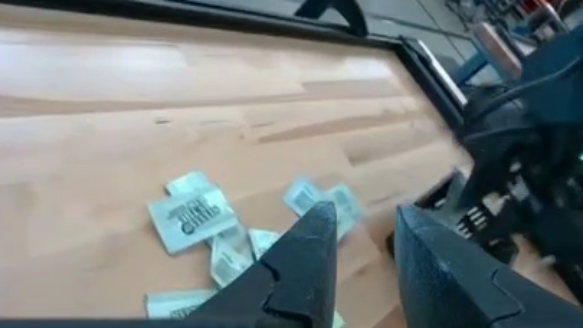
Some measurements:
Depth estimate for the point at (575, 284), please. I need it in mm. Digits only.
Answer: 654
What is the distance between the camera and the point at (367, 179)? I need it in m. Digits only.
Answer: 0.498
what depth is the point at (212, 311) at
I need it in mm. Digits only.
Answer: 63
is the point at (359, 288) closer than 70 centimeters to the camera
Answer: yes
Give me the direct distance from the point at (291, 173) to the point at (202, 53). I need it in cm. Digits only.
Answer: 14.2
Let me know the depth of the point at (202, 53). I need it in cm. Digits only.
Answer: 44.3
